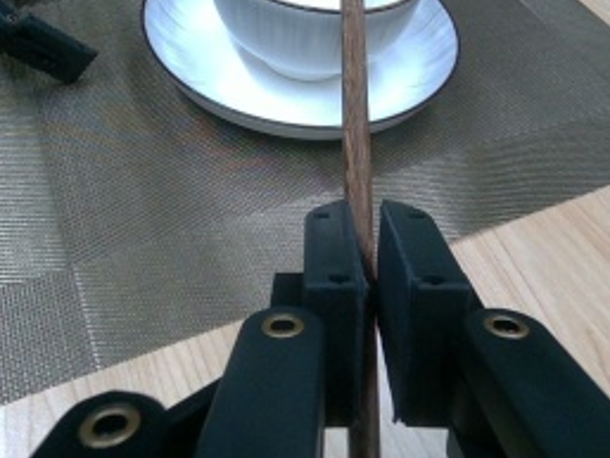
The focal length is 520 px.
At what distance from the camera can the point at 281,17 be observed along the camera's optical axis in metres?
0.23

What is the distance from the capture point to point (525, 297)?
240 millimetres

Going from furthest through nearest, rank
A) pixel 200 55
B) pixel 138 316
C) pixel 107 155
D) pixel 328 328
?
pixel 200 55 > pixel 107 155 > pixel 138 316 > pixel 328 328

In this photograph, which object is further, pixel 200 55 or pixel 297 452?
pixel 200 55

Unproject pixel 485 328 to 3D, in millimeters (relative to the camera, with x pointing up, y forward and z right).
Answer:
(-14, 71, 25)

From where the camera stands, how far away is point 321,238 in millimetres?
92

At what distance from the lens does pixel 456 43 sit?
29.3 cm

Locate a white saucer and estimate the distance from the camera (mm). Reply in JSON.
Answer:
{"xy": [202, 70], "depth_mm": 295}

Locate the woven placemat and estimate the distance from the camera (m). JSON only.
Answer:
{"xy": [105, 233], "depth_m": 0.237}

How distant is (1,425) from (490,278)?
0.692ft

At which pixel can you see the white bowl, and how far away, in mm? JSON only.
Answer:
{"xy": [286, 10], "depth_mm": 229}

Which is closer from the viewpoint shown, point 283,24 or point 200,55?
point 283,24

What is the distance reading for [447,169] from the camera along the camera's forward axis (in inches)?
11.09

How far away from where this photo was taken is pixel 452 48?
29.5 cm

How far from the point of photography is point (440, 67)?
294mm

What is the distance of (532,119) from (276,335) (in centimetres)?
29.3

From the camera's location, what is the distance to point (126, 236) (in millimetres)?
238

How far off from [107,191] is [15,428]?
0.363ft

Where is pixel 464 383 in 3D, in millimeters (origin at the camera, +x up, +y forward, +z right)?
(-22, 74, 23)

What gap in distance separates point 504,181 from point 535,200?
1.9 centimetres
